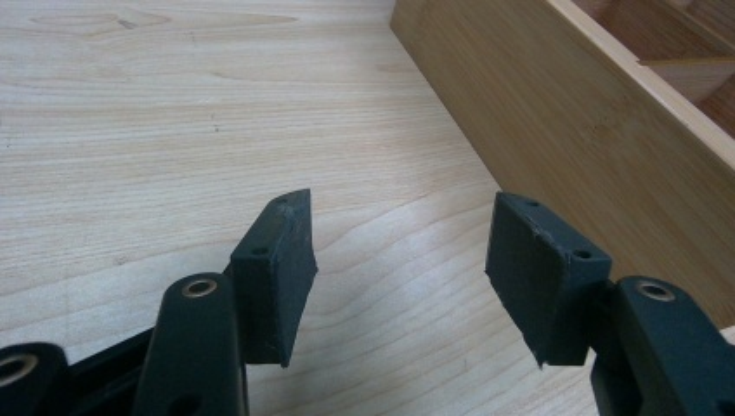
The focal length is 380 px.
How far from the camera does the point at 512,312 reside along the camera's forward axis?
0.09 m

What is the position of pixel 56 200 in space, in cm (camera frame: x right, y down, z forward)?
(-10.8, -0.3, 13.0)

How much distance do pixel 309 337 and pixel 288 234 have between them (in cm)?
5.5

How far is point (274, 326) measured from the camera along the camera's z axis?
0.08 meters

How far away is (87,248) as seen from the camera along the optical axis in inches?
4.84

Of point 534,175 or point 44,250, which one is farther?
point 534,175

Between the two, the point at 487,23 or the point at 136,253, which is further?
the point at 487,23

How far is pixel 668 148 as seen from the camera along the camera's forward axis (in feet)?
0.37

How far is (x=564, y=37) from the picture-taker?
0.14 meters

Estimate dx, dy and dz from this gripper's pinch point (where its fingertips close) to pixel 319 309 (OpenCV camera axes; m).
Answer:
(-0.026, 0.028, 0.016)

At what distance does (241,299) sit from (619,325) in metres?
0.07

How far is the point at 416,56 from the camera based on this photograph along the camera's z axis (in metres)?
0.23

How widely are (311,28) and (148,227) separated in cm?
15.8

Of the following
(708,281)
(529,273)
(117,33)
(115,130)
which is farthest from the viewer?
(117,33)

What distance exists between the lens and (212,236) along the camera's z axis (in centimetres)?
13.5

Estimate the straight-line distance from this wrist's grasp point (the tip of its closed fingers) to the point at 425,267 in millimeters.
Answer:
41

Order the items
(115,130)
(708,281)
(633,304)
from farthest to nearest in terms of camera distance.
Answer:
1. (115,130)
2. (708,281)
3. (633,304)

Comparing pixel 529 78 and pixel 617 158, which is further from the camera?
pixel 529 78

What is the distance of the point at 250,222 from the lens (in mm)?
142

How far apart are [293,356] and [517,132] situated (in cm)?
13.1

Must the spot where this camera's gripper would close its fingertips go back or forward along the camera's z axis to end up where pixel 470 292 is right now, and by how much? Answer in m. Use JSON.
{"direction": "forward", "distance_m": 0.033}

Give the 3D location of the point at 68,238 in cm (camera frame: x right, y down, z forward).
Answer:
(-9.9, 1.0, 12.4)

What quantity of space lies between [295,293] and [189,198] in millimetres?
79

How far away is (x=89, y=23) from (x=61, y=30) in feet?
0.04

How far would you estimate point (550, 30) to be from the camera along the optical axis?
0.467 ft

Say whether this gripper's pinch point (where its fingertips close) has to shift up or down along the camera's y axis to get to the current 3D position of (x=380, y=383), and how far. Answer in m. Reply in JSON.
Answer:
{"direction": "down", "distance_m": 0.050}

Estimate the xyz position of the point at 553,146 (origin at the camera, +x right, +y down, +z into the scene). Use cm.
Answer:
(7.6, -2.5, 15.1)
